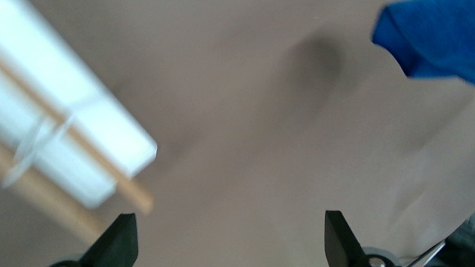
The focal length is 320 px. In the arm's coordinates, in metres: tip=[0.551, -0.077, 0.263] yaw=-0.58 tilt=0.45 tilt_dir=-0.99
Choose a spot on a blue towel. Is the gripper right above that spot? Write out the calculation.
Blue towel: at (452, 33)
Where the gripper would land: (156, 97)
Error right in the image ≈ 0.294 m
Error up in the image ≈ 0.078 m
Image right, in the arm's axes = (cos(yaw), sin(yaw)) = (cos(-0.58), sin(-0.58)) = (0.836, -0.548)
Image up, in the arm's axes = (-sin(yaw), cos(yaw)) = (0.548, 0.836)
Move = error right × image right + error up × image up = 0.294 × (0.836, -0.548) + 0.078 × (0.548, 0.836) = (0.289, -0.096) m
Goal = tip + move = (0.551, -0.077) + (0.289, -0.096) = (0.840, -0.173) m
Length of the move = √(0.289² + (-0.096)²) = 0.305 m
Lined up (within 0.02 m)? 0.305 ≥ 0.02, so no
